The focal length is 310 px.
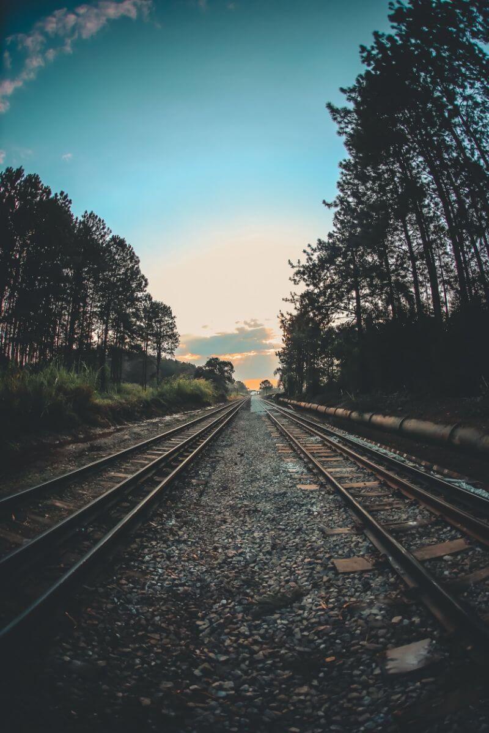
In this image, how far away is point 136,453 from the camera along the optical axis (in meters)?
8.02

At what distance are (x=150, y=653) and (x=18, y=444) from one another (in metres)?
7.07

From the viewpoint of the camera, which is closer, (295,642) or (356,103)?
(295,642)

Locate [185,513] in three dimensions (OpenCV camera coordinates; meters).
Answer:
(-0.89, 2.21, 4.72)

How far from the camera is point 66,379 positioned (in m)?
11.1

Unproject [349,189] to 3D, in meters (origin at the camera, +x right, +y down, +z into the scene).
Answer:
(5.78, -9.72, 17.20)

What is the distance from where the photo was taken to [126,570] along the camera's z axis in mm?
3178

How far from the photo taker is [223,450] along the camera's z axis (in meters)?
9.31

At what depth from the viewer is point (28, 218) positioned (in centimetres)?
1789

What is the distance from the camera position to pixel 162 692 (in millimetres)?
1918

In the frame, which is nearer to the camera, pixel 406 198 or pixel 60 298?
pixel 406 198

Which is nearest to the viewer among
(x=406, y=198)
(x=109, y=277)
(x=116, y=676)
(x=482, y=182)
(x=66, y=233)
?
(x=116, y=676)

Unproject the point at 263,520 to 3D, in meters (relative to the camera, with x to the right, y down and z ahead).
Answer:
(0.26, 2.19, 4.46)

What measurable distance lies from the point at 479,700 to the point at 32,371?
1285 centimetres

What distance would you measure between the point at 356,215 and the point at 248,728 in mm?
18648

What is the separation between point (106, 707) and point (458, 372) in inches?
475

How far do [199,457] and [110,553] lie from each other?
4.78 metres

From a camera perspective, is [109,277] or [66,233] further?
[109,277]

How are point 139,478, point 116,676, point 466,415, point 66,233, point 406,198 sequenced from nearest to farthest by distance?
point 116,676 → point 139,478 → point 466,415 → point 406,198 → point 66,233

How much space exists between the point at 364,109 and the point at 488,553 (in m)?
14.7

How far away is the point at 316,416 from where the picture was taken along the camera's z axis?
21422 millimetres

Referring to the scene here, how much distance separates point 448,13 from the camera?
8617 mm

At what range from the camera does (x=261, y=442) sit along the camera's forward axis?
10453mm
